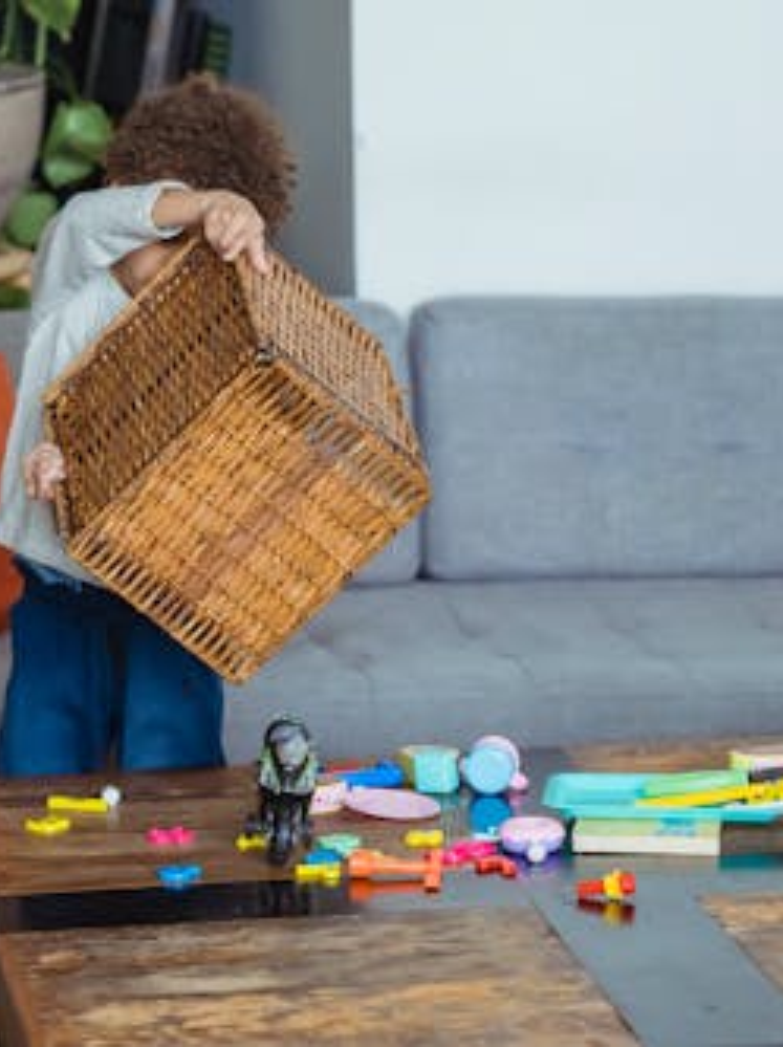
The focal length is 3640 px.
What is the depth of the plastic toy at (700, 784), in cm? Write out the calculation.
Edges: (641, 787), (748, 775)
Actual span: about 10.4 cm
Span in pixels = sqrt((748 - 641)^2 + (787 - 775)^2) = 108 px
Depth = focal length * actual span / span in pixels = 3640 * 10.4 / 108 = 350.5 cm
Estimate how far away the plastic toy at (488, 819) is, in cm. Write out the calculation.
Edges: (468, 811), (515, 811)
Actual span: about 4.5 cm
Span in pixels = 515 - 468 = 47 px
Depth = focal length * actual span / span in pixels = 3640 * 4.5 / 47 = 348.5 cm
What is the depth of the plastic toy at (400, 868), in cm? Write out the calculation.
Edges: (345, 869), (444, 870)
Actual span: about 8.9 cm
Span in pixels = sqrt((444 - 345)^2 + (870 - 869)^2) = 99 px
Depth = focal length * actual span / span in pixels = 3640 * 8.9 / 99 = 327.2 cm
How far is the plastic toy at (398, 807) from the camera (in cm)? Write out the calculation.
Edges: (344, 803), (441, 806)
Actual span: about 9.3 cm
Span in pixels = sqrt((441 - 344)^2 + (806 - 803)^2) = 97 px
Depth = focal length * actual span / span in pixels = 3640 * 9.3 / 97 = 349.0 cm
